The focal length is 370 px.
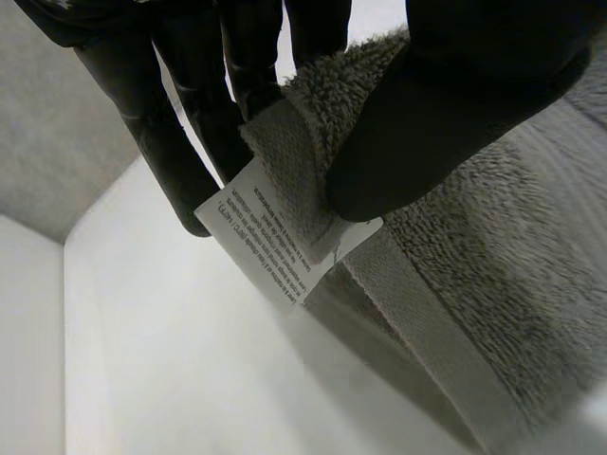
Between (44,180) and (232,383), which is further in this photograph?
(44,180)

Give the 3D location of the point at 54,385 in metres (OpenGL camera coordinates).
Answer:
(-0.259, -0.161, -0.383)

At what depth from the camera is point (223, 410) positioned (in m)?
0.252

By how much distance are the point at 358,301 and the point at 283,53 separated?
0.422 metres

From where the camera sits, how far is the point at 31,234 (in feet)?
1.953

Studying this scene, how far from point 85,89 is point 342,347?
0.571m

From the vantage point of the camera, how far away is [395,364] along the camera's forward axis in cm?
20.5

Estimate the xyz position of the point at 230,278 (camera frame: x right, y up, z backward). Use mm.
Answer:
(-63, -41, -320)

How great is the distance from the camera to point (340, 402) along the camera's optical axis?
0.691 feet

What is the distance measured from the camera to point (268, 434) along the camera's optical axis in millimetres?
224

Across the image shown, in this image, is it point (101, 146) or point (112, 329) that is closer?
point (112, 329)

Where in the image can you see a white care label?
(271,237)

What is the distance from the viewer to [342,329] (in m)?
0.234

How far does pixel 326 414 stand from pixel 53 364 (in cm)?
34.9

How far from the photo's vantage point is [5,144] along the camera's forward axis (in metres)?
0.549

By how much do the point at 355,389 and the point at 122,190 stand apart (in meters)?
0.525

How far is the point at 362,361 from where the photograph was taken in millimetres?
216
